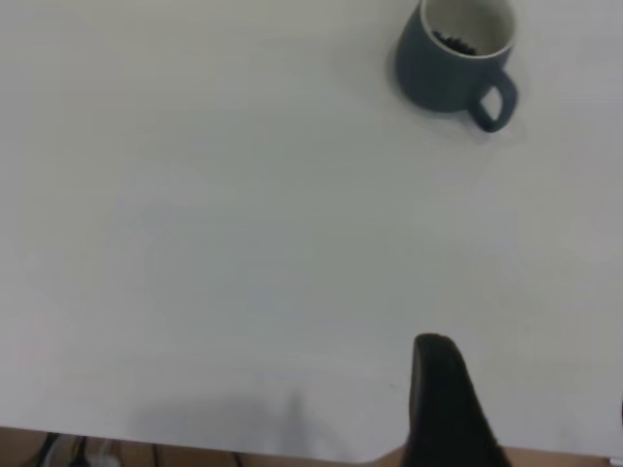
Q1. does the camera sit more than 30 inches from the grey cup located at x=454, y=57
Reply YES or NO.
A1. NO

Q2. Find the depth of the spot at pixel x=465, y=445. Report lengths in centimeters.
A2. approximately 8.5 centimeters

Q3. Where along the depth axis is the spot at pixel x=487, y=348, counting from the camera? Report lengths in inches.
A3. approximately 19.7 inches

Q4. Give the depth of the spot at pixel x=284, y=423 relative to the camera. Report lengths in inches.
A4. approximately 18.3 inches

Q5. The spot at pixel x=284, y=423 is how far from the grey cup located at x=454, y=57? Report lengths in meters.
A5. approximately 0.321 meters

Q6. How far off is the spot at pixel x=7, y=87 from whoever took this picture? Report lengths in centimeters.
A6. approximately 52.1 centimeters

